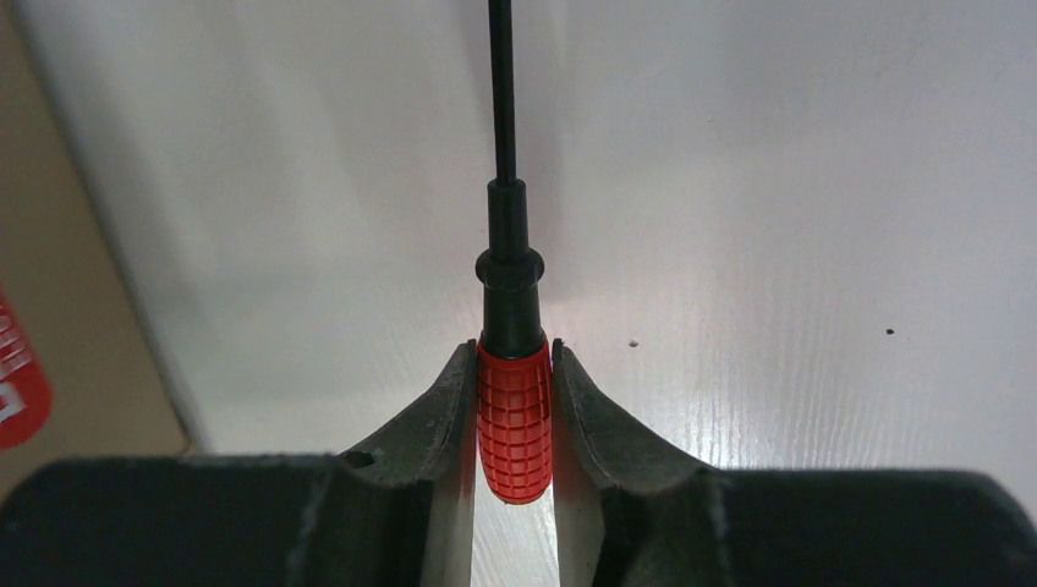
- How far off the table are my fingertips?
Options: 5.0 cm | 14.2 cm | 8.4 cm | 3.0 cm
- 5.0 cm
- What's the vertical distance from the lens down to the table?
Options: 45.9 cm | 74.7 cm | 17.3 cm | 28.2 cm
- 17.3 cm
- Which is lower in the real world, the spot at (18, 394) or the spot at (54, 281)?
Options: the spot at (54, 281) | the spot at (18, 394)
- the spot at (54, 281)
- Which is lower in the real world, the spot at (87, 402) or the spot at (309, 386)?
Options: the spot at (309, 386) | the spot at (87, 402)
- the spot at (309, 386)
